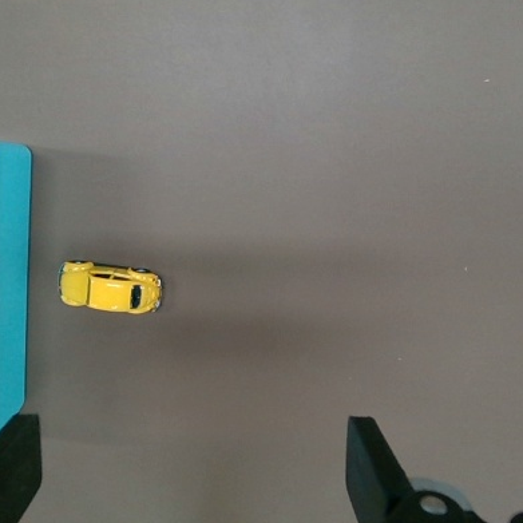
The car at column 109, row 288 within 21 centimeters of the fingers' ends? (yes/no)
no
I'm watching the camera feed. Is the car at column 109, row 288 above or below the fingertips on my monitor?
above
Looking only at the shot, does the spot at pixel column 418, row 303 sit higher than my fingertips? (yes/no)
yes
